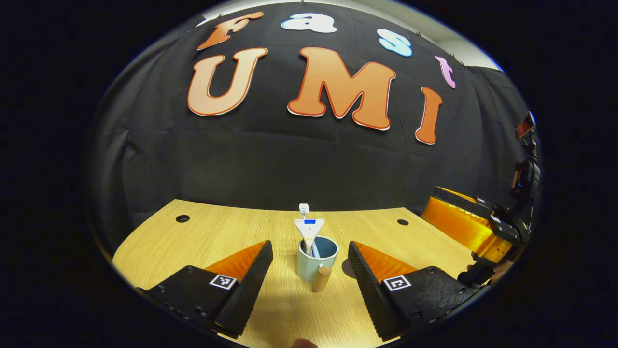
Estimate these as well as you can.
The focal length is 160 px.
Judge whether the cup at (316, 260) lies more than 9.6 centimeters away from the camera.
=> Yes.
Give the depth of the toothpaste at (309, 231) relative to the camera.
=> 24.8 centimeters.
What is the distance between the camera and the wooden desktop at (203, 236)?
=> 36.7 centimeters.
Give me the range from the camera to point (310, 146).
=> 51.5 centimeters.
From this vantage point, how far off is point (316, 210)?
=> 62.9 centimeters.
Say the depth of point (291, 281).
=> 27.7 centimeters.
